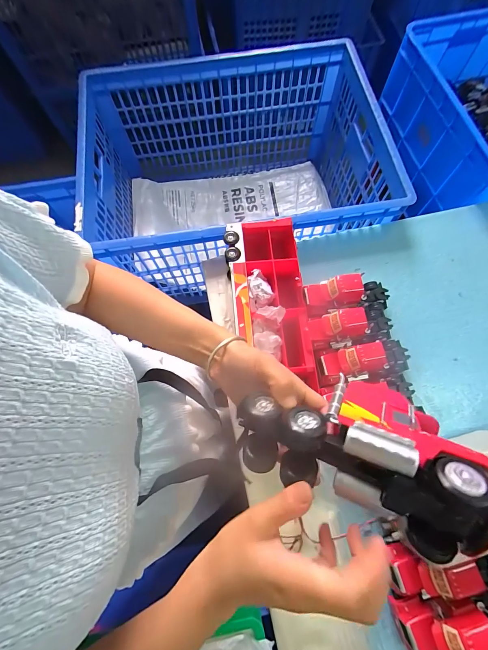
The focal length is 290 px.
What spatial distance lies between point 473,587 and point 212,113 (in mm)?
1381

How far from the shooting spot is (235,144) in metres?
1.172

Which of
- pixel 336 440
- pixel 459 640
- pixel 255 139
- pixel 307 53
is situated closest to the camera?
pixel 336 440

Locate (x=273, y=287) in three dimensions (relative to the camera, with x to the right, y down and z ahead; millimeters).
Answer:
(67, -85, 664)

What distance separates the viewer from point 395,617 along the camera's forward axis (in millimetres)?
506

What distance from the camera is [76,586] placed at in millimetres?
176

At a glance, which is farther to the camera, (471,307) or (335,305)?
(471,307)

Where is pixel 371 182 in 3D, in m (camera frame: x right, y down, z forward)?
(0.382, -0.429, 0.869)

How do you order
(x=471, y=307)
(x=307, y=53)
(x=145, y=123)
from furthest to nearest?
(x=145, y=123)
(x=307, y=53)
(x=471, y=307)

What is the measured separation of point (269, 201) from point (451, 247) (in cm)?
71.3

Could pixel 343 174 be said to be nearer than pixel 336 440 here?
No

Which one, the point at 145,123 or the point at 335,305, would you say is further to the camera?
the point at 145,123

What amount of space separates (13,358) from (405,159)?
1.284m

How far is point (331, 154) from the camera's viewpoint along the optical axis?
1152 millimetres

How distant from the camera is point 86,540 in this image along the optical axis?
7.35 inches

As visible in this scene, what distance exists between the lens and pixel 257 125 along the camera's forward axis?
3.617 feet

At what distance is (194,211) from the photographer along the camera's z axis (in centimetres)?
123.9

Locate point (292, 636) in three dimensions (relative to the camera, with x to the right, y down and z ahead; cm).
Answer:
(8.5, 54.9, 51.0)

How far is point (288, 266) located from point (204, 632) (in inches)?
22.91

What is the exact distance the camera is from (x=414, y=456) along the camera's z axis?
207 mm

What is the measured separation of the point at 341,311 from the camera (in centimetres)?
58.9

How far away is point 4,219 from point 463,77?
61.12 inches

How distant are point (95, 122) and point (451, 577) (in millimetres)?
1372
